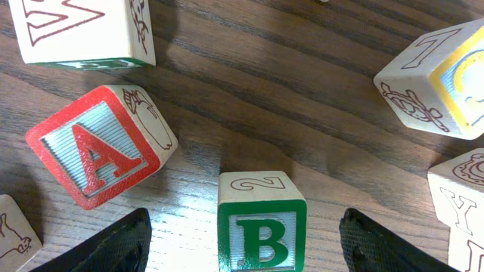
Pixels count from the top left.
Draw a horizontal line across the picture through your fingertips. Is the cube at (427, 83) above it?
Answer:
Yes.
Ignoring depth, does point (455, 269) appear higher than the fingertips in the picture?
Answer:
No.
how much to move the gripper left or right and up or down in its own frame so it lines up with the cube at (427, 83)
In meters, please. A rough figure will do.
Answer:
It's 0.06 meters right and 0.05 meters up in the gripper's frame.
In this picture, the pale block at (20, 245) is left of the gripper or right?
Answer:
My answer: left.
